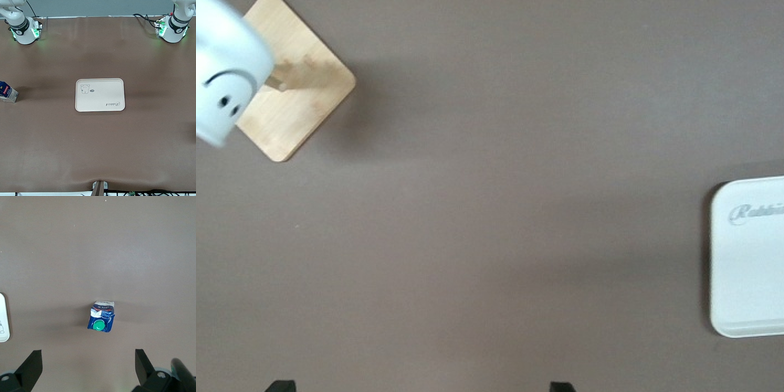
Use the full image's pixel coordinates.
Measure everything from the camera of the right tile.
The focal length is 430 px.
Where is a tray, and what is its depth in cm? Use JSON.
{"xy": [762, 261], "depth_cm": 58.1}
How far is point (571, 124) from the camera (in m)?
0.567
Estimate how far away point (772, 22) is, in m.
0.533
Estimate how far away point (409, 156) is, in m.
0.585
